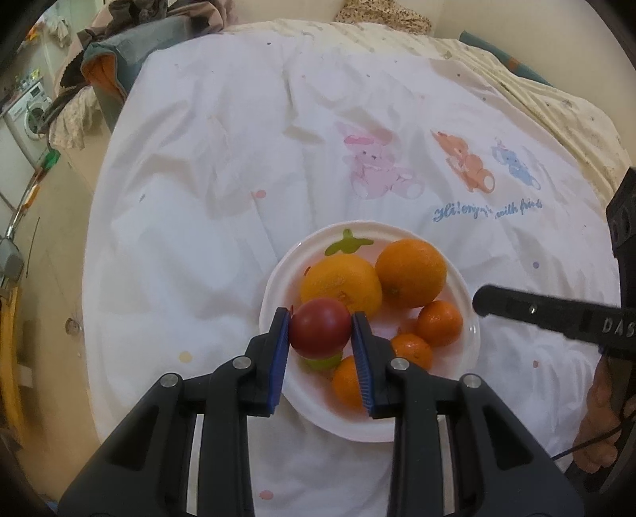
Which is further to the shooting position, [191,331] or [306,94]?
[306,94]

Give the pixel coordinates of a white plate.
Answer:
[471,330]

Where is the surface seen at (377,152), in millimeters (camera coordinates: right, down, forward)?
(80, -144, 314)

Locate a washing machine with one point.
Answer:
(26, 115)

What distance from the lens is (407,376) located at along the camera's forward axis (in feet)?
0.231

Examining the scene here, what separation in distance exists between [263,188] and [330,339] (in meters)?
0.193

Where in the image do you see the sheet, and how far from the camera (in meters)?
(222, 167), 0.257 meters

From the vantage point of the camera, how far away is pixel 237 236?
221 mm

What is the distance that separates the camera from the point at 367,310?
171 mm

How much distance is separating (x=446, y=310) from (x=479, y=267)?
9.4cm

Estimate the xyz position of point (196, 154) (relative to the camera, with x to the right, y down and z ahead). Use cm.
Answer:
(-14.9, -12.2, 25.3)

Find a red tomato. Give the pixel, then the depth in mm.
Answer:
(320, 327), 105 mm

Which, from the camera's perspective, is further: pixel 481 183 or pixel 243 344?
pixel 481 183

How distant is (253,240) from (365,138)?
0.226m

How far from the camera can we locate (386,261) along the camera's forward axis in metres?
0.194

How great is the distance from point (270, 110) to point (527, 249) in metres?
0.429

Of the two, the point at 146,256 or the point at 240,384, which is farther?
the point at 146,256

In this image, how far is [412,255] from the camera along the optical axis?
0.609ft

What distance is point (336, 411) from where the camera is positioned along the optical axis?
0.154 m

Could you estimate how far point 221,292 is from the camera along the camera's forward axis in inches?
7.51

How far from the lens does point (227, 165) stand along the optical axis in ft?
0.851

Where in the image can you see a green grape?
(324, 362)
